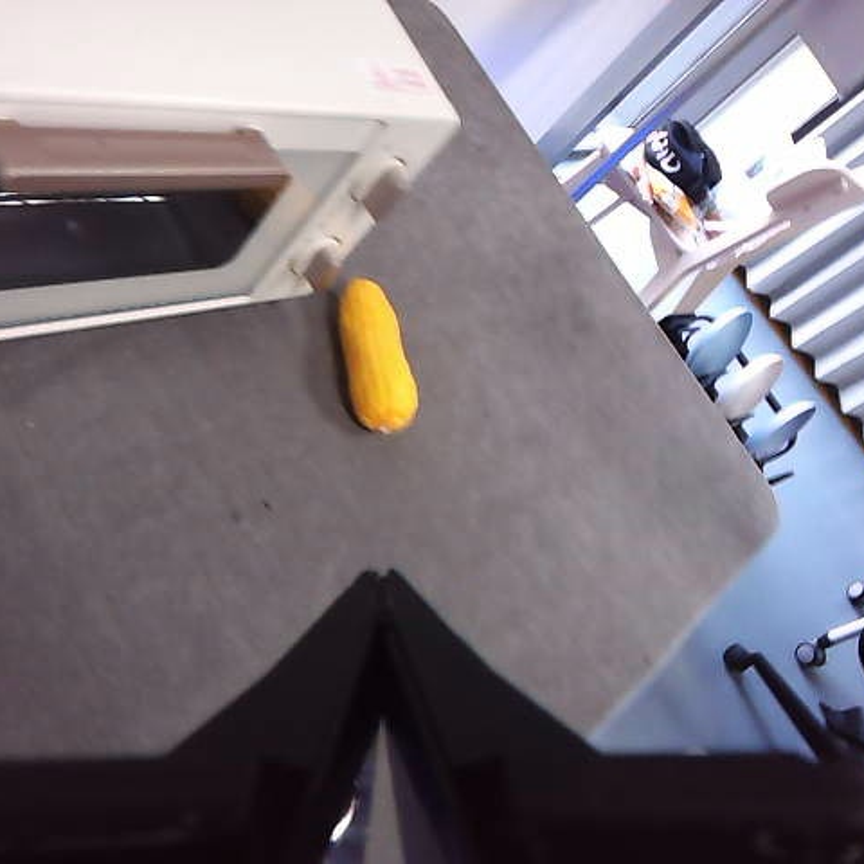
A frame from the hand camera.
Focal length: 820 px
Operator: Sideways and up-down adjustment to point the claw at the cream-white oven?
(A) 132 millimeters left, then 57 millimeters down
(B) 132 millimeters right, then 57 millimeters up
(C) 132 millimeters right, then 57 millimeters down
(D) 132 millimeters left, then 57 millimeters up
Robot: D
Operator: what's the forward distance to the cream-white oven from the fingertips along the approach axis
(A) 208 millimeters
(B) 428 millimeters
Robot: A
